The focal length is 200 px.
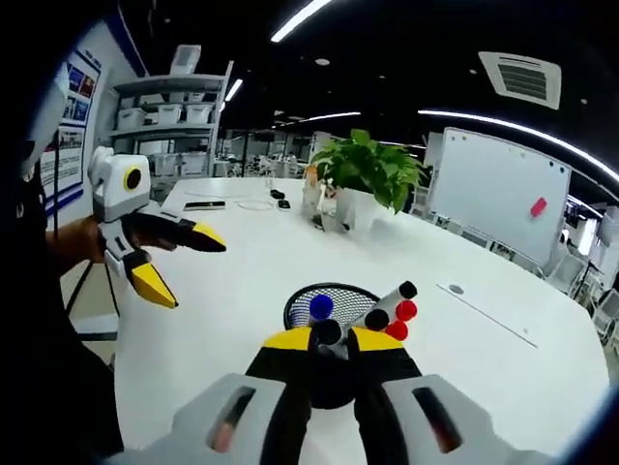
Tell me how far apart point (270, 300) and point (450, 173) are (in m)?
1.335

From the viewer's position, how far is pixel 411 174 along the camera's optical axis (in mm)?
610

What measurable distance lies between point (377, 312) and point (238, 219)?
0.603 metres

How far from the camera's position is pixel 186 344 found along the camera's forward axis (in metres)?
0.183

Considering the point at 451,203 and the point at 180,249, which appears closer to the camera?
the point at 180,249

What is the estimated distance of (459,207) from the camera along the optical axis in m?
1.102

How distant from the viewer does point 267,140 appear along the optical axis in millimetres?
4910

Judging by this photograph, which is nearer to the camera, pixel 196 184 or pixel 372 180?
pixel 372 180

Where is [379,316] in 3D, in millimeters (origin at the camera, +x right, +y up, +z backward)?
(34, -50, -116)

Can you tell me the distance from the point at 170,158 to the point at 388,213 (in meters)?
2.311

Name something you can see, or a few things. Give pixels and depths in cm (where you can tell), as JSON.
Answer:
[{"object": "mesh pen holder", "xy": [336, 294]}, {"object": "black-capped whiteboard marker", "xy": [326, 331]}, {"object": "plant", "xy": [368, 167], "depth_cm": 57.5}]

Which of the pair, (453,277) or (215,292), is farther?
(453,277)

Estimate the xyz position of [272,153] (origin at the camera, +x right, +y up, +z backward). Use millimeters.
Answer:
(-1426, 2237, -5124)

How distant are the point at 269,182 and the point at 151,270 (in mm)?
1380

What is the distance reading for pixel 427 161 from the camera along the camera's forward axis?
438.2cm

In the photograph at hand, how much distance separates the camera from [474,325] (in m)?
0.278

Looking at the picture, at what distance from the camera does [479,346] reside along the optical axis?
0.742 feet

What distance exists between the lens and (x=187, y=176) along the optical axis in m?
1.824
